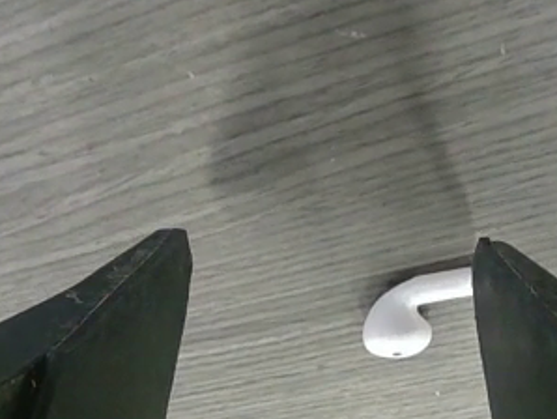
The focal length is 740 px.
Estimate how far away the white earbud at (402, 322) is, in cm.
17.1
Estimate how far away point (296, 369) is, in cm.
18.3
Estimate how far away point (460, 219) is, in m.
0.160
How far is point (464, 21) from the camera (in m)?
0.142
